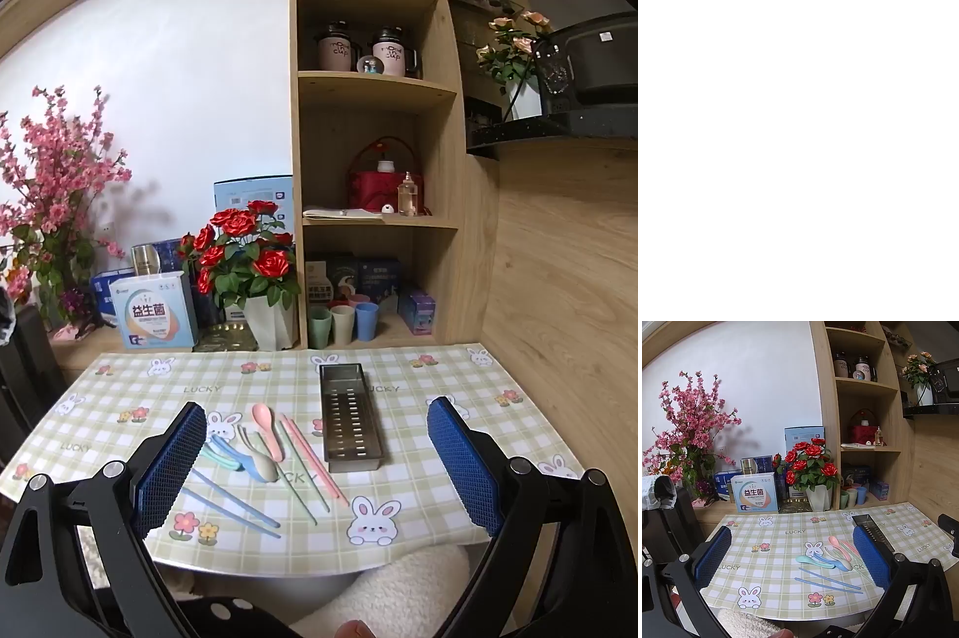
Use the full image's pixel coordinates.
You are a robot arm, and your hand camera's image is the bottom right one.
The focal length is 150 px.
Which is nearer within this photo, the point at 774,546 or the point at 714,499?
the point at 774,546

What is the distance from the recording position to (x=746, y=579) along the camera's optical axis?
0.40 meters

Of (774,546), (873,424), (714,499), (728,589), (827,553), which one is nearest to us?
(728,589)

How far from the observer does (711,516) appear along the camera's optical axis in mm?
875

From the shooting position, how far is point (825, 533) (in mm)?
648

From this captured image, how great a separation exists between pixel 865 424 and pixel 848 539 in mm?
758

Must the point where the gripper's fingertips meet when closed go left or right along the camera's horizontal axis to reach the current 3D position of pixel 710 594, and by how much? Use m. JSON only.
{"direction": "left", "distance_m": 0.275}

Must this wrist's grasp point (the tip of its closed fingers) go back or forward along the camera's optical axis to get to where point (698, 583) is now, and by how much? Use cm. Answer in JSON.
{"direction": "back", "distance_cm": 7.6}

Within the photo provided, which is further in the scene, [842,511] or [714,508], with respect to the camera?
[714,508]

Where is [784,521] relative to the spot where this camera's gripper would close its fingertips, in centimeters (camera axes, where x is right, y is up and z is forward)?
(-7.6, -18.2, 63.8)

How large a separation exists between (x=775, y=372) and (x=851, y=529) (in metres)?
1.16

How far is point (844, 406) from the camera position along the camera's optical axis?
3.219 ft

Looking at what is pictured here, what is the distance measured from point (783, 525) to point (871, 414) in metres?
0.97

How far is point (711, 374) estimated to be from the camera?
872 mm

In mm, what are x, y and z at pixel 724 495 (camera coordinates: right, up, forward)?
(-612, -129, 1095)

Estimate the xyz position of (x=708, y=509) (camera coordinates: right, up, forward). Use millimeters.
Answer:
(-690, -222, 958)

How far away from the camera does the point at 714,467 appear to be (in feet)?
3.65

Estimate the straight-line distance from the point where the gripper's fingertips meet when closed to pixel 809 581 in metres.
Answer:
0.40

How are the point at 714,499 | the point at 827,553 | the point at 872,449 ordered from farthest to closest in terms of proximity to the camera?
the point at 714,499 → the point at 872,449 → the point at 827,553

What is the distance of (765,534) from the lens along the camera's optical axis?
662mm

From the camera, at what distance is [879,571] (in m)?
0.07

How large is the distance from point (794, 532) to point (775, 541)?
10.4cm

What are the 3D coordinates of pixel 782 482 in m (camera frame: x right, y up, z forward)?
(-0.120, -0.022, 1.018)

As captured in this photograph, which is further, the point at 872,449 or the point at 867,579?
the point at 872,449

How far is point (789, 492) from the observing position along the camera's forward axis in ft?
3.60

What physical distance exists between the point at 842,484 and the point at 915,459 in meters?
0.55

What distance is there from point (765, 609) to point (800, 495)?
2.787 feet
